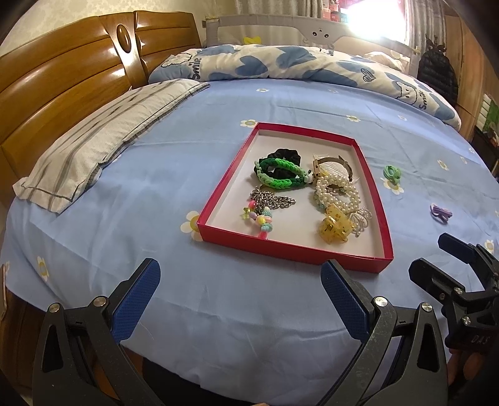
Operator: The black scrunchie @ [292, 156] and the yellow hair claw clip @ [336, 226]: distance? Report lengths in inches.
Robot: 5.7 in.
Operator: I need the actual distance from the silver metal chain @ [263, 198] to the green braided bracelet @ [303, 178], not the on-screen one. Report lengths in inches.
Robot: 2.8 in.
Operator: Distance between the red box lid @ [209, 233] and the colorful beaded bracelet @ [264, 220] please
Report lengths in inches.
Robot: 2.3 in.
